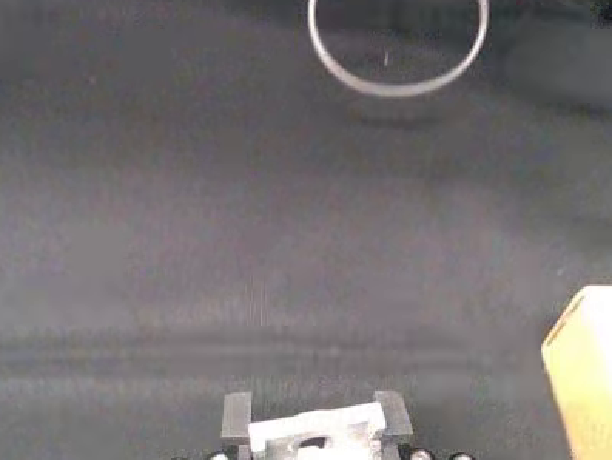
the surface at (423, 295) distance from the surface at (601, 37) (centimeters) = 22.8
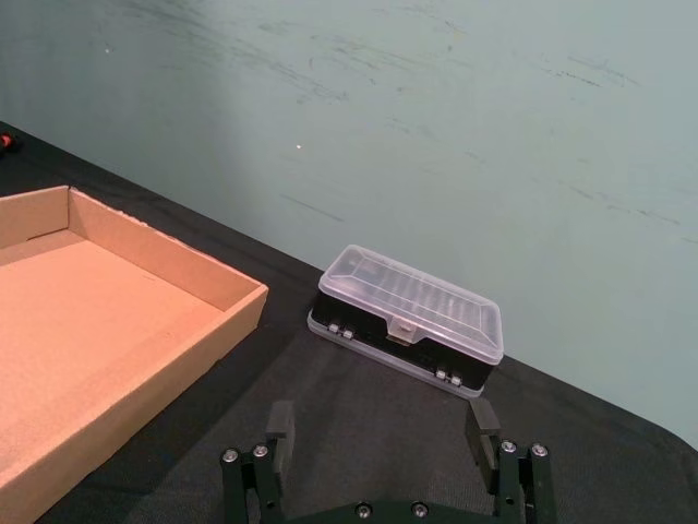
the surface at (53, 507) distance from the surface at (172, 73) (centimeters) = 71.2
